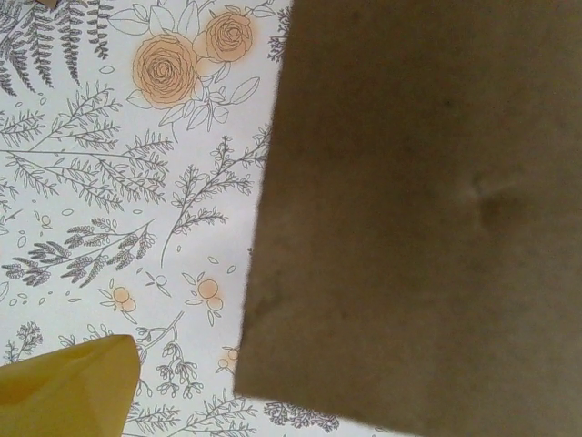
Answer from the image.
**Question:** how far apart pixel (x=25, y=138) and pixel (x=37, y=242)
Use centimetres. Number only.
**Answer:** 6.6

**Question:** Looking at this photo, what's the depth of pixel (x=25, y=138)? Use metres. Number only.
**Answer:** 0.219

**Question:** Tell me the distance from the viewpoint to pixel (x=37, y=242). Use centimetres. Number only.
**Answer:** 22.6

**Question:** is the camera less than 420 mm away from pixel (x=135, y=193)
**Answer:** yes

